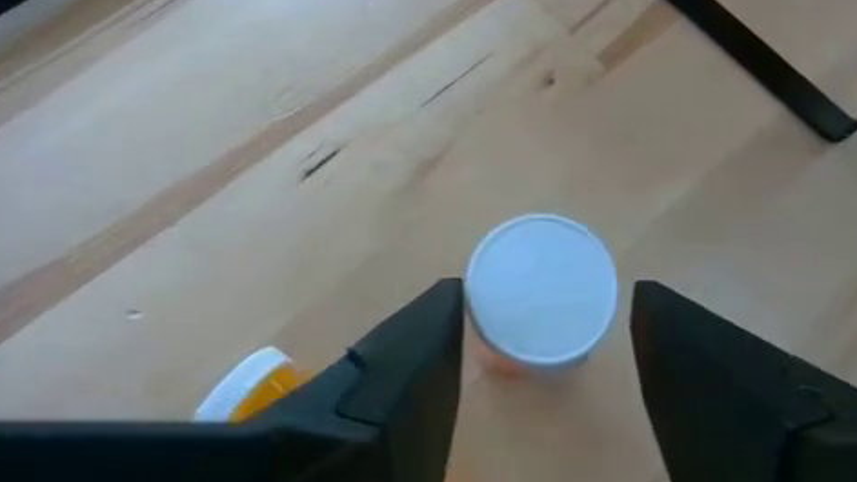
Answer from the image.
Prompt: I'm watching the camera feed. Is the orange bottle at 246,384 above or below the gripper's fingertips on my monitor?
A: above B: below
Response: B

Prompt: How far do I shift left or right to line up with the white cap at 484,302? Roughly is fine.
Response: left: 13 mm

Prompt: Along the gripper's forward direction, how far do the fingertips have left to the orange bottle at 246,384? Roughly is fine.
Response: 14 mm

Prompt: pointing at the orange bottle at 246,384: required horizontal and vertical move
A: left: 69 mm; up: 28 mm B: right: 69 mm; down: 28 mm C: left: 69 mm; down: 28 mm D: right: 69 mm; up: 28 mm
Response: C

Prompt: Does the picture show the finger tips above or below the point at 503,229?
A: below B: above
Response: A

